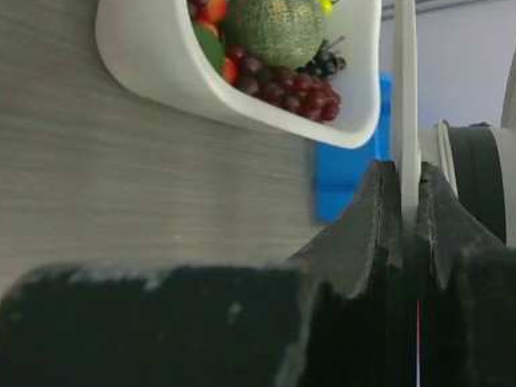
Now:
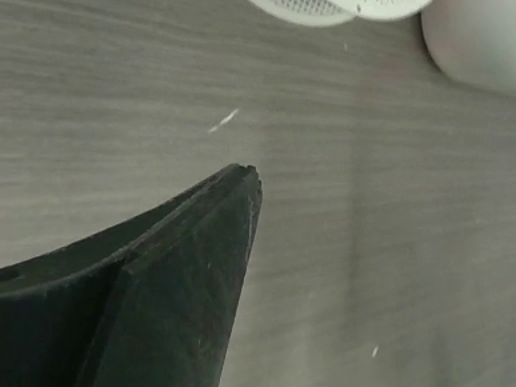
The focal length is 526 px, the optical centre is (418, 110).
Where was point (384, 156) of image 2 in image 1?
[43, 158]
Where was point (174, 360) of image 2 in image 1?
on the gripper
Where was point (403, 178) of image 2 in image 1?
[70, 182]
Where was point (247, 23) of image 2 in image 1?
out of view
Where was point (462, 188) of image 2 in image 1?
[155, 203]
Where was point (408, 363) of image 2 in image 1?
hidden
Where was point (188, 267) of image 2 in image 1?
on the gripper
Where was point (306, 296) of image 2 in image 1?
out of view
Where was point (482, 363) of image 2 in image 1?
out of view
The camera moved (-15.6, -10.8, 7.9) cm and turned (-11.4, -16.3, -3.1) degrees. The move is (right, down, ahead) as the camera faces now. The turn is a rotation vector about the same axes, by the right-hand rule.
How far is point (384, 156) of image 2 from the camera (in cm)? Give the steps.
Same point in image 1: (43, 158)
Lens distortion: too large to triangulate
Depth ≈ 43.6 cm
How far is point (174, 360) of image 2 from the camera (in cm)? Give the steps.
Same point in image 1: it moves with the camera, so can't triangulate
Depth ≈ 9.4 cm
